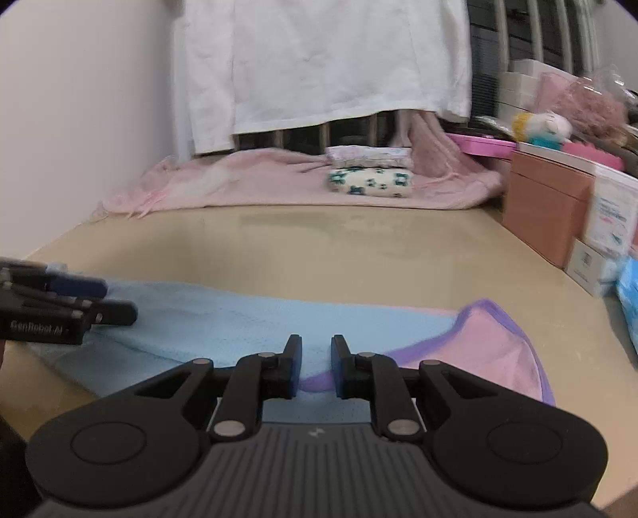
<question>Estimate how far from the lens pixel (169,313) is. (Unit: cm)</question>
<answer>22.7 centimeters</answer>
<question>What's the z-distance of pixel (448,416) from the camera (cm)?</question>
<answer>5.8 centimeters</answer>
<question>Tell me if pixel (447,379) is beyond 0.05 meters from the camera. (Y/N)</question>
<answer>Y</answer>
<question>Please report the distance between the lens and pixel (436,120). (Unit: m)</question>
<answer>0.601 meters</answer>
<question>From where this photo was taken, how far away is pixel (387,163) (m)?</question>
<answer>0.505 meters</answer>
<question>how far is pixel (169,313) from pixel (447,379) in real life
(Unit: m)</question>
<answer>0.221 meters</answer>
